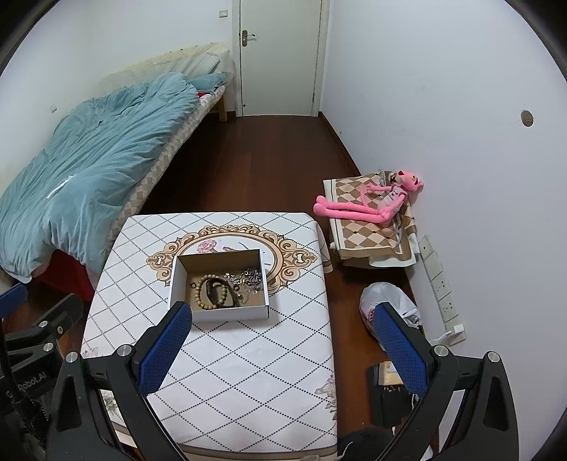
<question>Give me the depth of the surface at (374, 78). I need it in metres. No need to be exact.</question>
<answer>It's roughly 0.93 m from the lens.</answer>
<question>Depth to the surface at (330, 55), please. I need it in metres. No need to be exact.</question>
<answer>It's roughly 1.52 m from the lens.</answer>
<question>Which one's further back, the surface at (211, 121) or the surface at (170, 354)?</question>
<answer>The surface at (211, 121), I'd say.</answer>
<question>Based on this photo, what's the distance between the surface at (330, 55) and the surface at (354, 335)? I need it in metres. No need to be exact.</question>
<answer>My estimate is 2.32 m.</answer>
